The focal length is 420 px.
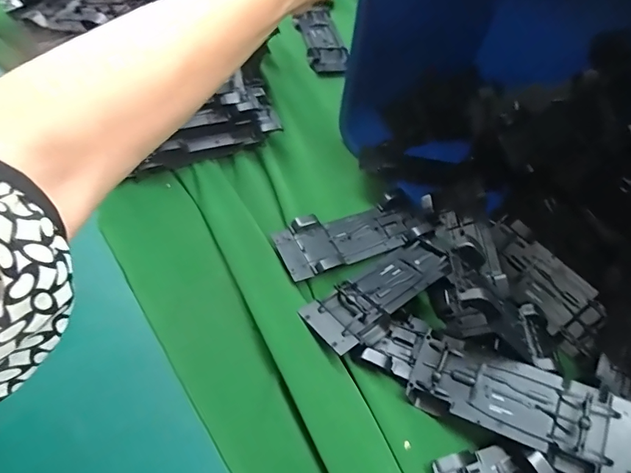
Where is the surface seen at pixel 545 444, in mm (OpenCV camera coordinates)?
(202, 182, 353)

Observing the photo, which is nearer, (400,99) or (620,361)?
(620,361)

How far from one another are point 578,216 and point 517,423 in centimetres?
29.4

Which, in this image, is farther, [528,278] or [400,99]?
[400,99]

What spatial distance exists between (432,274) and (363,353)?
119 mm

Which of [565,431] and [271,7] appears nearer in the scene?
[271,7]

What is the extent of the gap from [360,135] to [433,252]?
217 millimetres

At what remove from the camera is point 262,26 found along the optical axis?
29.7cm

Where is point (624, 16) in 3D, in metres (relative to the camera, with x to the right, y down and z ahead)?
(0.459, -0.327, 0.587)

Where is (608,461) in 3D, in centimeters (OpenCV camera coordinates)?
(24.7, 19.0, 33.5)

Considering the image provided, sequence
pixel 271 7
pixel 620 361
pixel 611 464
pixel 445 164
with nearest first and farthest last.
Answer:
1. pixel 271 7
2. pixel 611 464
3. pixel 620 361
4. pixel 445 164

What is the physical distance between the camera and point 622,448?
0.338 meters

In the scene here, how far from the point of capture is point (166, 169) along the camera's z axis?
55.8 centimetres

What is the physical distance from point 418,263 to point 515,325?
0.401ft

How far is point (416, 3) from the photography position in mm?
601

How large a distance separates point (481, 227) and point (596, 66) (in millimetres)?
270

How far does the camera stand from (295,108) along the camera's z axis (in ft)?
2.296

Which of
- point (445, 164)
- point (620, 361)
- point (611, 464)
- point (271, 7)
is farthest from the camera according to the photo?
point (445, 164)

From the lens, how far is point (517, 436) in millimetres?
361

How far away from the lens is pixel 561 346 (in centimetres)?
45.8

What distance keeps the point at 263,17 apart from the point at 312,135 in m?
0.394

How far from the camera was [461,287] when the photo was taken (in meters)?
0.344

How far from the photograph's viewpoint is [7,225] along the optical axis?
186 millimetres
